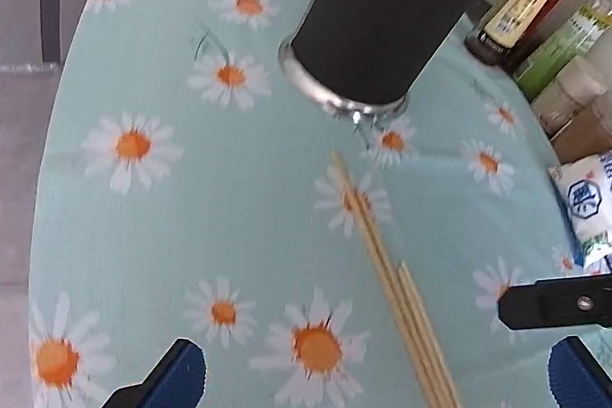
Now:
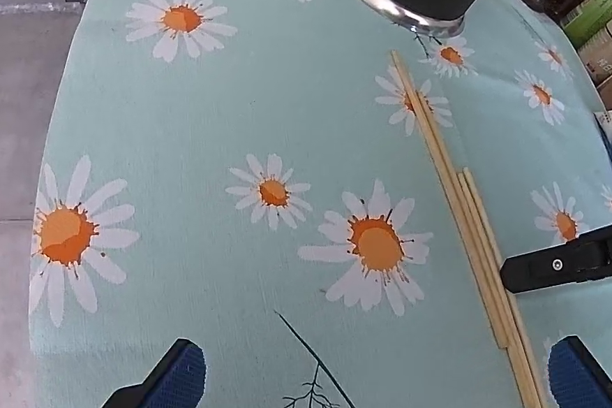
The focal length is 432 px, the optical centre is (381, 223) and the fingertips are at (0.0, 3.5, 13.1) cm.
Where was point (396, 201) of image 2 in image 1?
[335, 305]
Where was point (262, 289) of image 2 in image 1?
[218, 398]
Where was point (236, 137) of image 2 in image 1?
[189, 263]
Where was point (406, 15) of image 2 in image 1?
[348, 105]
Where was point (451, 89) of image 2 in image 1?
[392, 179]
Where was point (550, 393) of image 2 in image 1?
out of view
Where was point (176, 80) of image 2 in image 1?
[132, 212]
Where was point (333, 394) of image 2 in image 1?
out of view
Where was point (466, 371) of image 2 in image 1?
out of view
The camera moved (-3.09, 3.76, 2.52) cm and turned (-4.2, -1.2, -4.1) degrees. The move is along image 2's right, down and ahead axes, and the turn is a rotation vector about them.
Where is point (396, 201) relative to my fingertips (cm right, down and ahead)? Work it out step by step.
Same point in image 1: (335, 305)
Lens distortion: small
With the camera's turn undone = (335, 305) rotated by (4.2, 1.2, 4.1) degrees = (340, 269)
Shift in y = 269 - 201 = 68 px
Pixels from centre = 269 - 223 = 46 px
Depth = (focal length · move down - pixels from centre · move ahead) / shift = (432 · 3.76 - 46 · 2.52) / 68 = (1624.32 - 115.92) / 68 = 1508.4 / 68 = 22.2 cm
Right of the camera = (x - centre x) · depth / focal length = (396 - 381) · 22.2 / 432 = 0.8 cm
Down from the camera = (y - centre y) · depth / focal length = (201 - 223) · 22.2 / 432 = -1.1 cm
From the fingertips = (right, down, depth) - fingertips = (0.8, -1.1, 22.2) - (0.0, 3.5, 13.1) = (0.8, -4.6, 9.1) cm
Between the fingers? no
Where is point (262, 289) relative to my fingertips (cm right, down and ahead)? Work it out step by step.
Same point in image 1: (218, 398)
Lens distortion: too large to triangulate
Depth ≈ 16.3 cm
Right of the camera ≈ -4.7 cm
Down from the camera ≈ 2.6 cm
From the fingertips = (right, down, depth) - fingertips = (-4.7, 2.6, 16.3) - (0.0, 3.5, 13.1) = (-4.7, -0.9, 3.2) cm
Between the fingers? no
